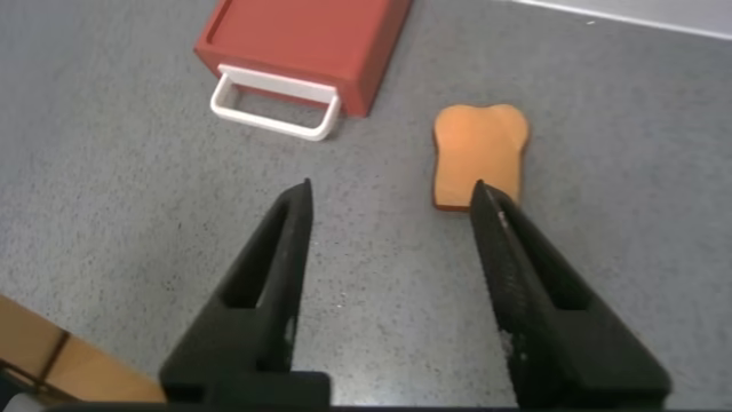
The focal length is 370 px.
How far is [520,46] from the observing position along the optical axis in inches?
16.88

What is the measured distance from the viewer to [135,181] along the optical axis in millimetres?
465

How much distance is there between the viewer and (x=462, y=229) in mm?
379

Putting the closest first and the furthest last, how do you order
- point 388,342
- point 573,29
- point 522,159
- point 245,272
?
point 245,272, point 388,342, point 522,159, point 573,29

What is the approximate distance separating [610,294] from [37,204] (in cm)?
67.6

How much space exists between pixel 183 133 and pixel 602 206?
48.8cm

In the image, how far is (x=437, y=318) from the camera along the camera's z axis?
35.9 cm

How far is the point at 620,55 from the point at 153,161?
1.850 ft

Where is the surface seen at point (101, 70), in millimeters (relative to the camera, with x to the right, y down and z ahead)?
(-379, -202, 532)

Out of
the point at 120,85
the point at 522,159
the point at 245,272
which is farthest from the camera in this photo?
the point at 120,85

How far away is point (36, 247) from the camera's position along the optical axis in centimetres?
46.2

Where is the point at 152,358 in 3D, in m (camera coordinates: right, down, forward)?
(-0.226, 0.160, 0.396)

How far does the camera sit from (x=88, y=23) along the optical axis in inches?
22.24

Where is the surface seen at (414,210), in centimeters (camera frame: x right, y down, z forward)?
(5.5, 0.0, 39.4)

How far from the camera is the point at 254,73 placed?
40.8 cm

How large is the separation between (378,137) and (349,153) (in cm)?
3.7

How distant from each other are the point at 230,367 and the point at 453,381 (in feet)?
1.03

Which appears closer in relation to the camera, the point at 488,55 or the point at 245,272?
the point at 245,272

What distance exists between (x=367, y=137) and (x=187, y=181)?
0.23 m

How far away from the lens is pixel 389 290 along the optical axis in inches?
14.73

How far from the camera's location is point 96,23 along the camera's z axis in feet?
1.84

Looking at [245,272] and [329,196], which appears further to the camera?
[329,196]
